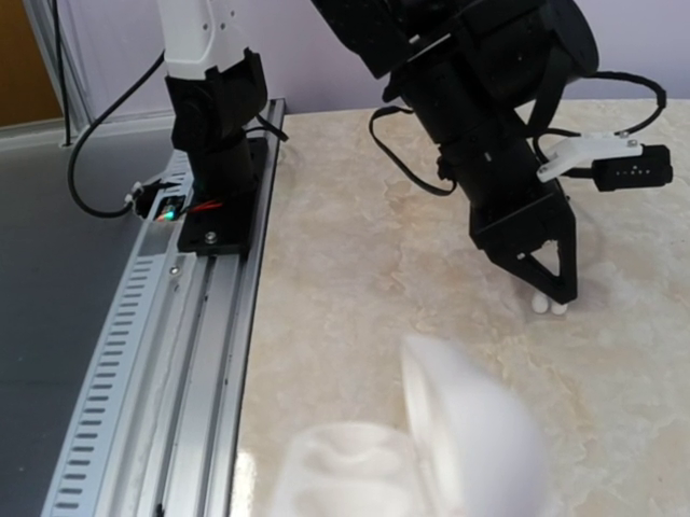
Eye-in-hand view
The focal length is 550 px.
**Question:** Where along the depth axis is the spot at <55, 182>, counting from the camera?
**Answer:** Approx. 0.632 m

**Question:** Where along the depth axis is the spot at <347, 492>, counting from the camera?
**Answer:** Approx. 0.327 m

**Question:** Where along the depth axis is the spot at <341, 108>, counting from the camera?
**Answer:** Approx. 0.749 m

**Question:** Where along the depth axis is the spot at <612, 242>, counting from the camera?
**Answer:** Approx. 0.475 m

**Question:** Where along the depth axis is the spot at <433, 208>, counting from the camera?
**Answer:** Approx. 0.532 m

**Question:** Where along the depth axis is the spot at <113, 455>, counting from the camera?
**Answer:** Approx. 0.354 m

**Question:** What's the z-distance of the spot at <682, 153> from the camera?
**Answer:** Approx. 0.576 m

